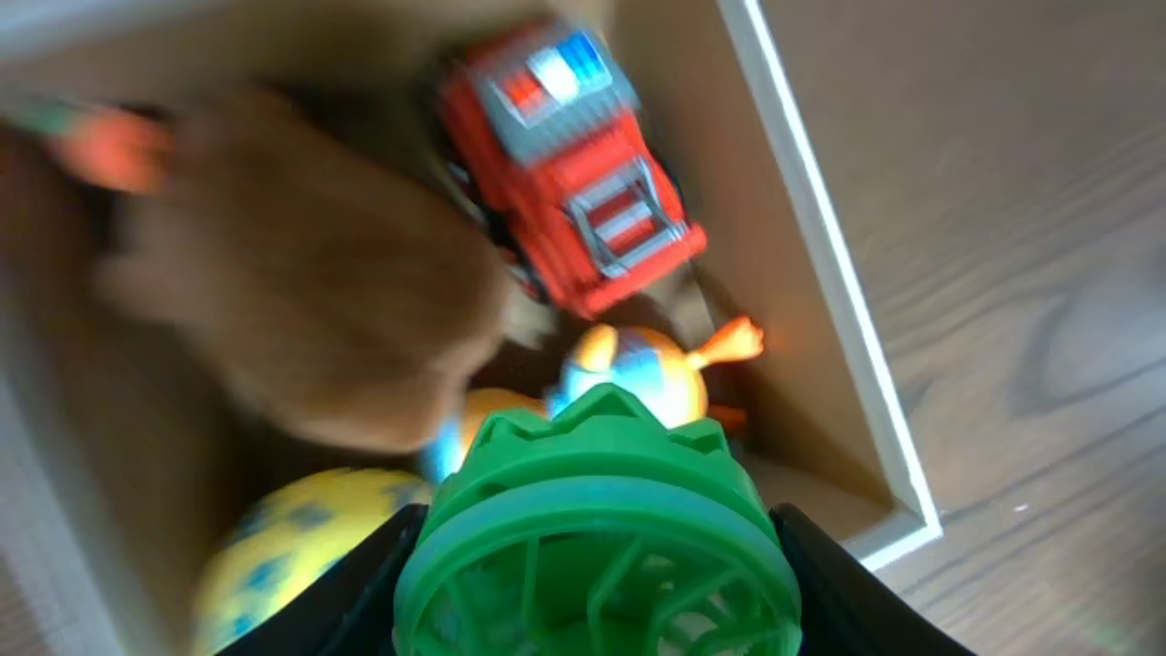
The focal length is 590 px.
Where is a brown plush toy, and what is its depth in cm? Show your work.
Location: (321, 274)
Edge pixels: (161, 188), (468, 377)
Size in the image = √((468 − 161)² + (377 − 188)²) = 361 px
Physical size ≈ 9.4 cm
Depth = focal length × physical size / size in the image = 590 × 9.4 / 361 = 15.4 cm
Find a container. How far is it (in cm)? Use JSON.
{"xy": [132, 465], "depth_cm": 14.3}
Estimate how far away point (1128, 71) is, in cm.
28.5
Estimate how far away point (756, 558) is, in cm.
6.9
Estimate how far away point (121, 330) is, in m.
0.156
